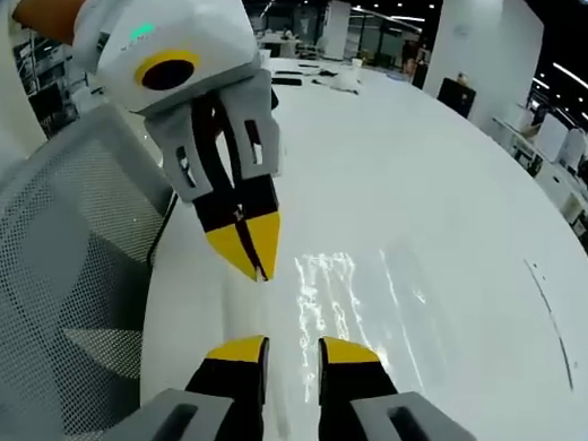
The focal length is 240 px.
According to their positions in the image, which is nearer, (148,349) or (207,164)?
(207,164)

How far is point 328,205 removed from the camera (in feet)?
1.028

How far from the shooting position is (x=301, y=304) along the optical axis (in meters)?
0.214

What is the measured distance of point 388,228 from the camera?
0.294m

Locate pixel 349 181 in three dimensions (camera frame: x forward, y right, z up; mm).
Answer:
(358, 86, 60)

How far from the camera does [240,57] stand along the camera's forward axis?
0.285 feet

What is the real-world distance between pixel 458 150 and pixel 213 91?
68.4cm

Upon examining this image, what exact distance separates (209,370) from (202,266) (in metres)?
0.172

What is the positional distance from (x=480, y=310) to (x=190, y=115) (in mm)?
351

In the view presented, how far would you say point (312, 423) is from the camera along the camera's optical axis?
0.137 metres

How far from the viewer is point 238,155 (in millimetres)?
131

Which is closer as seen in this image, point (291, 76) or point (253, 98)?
point (253, 98)

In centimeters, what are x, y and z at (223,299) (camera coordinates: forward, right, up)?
(20.8, -6.6, -7.4)

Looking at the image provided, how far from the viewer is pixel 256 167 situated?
0.133m

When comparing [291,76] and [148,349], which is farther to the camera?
[291,76]

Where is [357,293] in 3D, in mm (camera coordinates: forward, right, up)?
(227, 64, -73)

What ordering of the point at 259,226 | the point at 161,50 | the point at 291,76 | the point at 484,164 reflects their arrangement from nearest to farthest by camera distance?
the point at 161,50, the point at 259,226, the point at 484,164, the point at 291,76

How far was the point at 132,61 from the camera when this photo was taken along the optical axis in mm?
61

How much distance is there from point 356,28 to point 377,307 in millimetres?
6090

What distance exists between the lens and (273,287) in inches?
8.77

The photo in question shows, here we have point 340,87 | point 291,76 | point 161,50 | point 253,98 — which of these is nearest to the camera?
point 161,50

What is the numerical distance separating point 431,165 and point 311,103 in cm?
36.7

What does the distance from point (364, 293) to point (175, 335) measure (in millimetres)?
186
